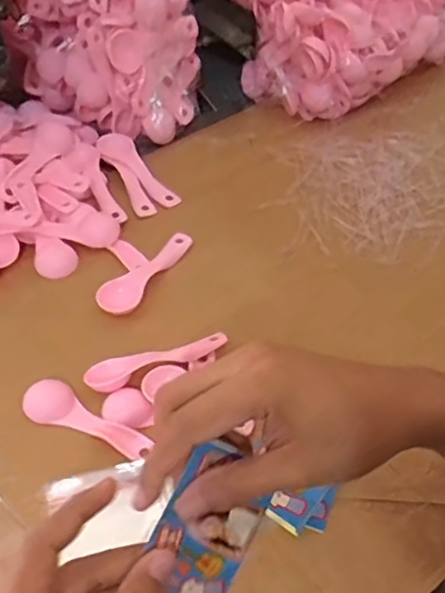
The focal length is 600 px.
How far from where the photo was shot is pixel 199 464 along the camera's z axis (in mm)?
304

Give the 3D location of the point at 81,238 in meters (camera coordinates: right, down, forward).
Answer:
(-0.124, -0.048, 0.575)

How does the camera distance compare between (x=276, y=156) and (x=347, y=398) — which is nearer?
(x=347, y=398)

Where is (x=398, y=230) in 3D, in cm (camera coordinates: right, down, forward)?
(17.5, -6.4, 58.9)

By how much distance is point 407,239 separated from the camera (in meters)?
0.58

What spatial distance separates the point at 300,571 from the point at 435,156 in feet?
1.59

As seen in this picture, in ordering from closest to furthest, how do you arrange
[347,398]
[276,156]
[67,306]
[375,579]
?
[347,398]
[375,579]
[67,306]
[276,156]

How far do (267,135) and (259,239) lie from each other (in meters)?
0.17

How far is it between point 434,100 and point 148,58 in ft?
1.14

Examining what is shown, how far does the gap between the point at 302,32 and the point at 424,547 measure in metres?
0.52

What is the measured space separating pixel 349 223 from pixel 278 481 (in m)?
0.36

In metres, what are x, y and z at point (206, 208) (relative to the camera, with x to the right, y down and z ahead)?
(-0.012, -0.083, 0.609)

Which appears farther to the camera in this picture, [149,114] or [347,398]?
[149,114]

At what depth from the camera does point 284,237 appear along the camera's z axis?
0.58 m

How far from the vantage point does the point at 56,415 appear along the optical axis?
455mm

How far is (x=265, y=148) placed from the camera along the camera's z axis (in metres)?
0.68

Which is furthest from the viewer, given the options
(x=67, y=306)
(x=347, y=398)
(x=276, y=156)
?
(x=276, y=156)

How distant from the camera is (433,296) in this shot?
22.18 inches

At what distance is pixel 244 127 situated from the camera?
0.72m

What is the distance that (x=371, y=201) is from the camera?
61.4cm

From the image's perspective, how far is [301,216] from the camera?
60.2 centimetres

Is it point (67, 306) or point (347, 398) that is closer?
point (347, 398)

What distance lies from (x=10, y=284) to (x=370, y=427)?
14.77 inches
